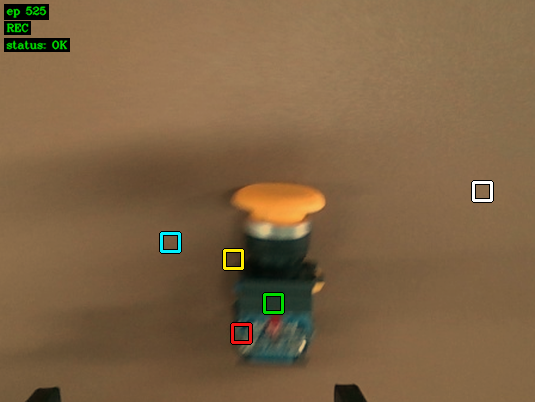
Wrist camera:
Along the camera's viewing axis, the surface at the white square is 23 centimeters out.
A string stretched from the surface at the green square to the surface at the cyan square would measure 6 centimeters.
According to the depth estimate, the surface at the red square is 21 centimeters from the camera.
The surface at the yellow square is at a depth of 23 centimeters.
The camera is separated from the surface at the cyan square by 23 centimeters.
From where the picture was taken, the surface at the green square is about 21 centimeters away.
